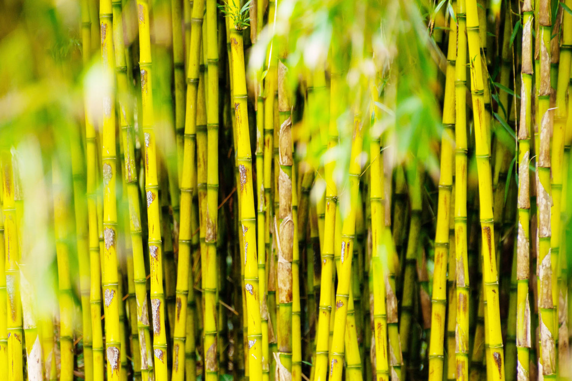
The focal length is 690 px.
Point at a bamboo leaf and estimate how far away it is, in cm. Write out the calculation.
Pixel: (509, 177)
Endpoints: (504, 202), (513, 157)
Size in pixels = sqrt((513 - 504)^2 + (202 - 157)^2) = 46 px
True size: about 16.0 cm
Distance = focal length * true size / size in pixels = 690 * 16.0 / 46 = 240.0 cm
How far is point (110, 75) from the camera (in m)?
2.317
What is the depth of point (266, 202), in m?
2.420
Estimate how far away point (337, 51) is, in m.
2.288
